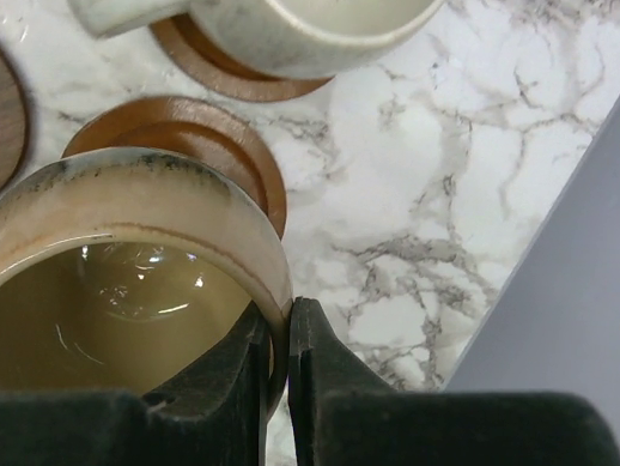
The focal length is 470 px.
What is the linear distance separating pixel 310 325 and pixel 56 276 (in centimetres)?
9.4

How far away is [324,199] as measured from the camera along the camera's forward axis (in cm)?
26.0

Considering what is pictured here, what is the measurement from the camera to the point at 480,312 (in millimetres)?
329

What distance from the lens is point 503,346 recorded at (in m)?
0.347

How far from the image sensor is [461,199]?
291 mm

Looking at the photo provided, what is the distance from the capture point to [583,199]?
328 millimetres

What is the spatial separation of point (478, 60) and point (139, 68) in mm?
179

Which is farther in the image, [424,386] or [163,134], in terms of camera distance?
[424,386]

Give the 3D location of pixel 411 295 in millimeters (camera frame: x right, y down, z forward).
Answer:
(65, 40, 303)

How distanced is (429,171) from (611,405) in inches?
7.17

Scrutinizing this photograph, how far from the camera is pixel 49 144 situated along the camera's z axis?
206 mm

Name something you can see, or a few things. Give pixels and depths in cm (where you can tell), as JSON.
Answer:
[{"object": "cream cup", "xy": [303, 5], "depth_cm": 21.7}, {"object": "tan-brown cup", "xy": [111, 244]}, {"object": "brown coaster", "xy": [201, 137], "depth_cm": 21.8}]

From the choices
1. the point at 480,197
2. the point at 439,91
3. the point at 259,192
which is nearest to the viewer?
the point at 259,192

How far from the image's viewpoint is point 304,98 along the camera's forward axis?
0.781ft

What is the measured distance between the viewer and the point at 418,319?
31.2 cm

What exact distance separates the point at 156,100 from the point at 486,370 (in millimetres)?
294

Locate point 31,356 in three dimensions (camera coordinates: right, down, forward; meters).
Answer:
(-0.087, 0.038, 0.144)

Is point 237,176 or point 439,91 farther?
point 439,91
